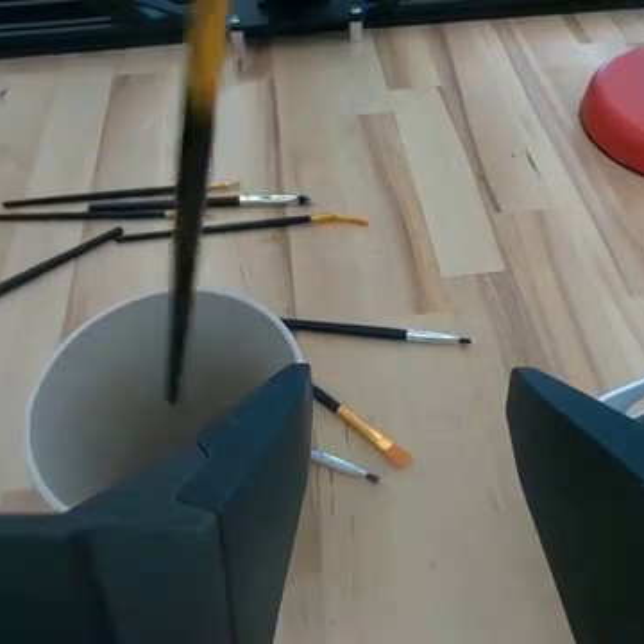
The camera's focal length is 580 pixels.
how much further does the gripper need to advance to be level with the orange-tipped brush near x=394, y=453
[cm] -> 15.6 centimeters.
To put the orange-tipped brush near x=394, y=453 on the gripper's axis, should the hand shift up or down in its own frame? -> Down.
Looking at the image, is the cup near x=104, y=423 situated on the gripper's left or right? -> Left.
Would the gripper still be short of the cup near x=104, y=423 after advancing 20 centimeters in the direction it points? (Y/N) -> N.
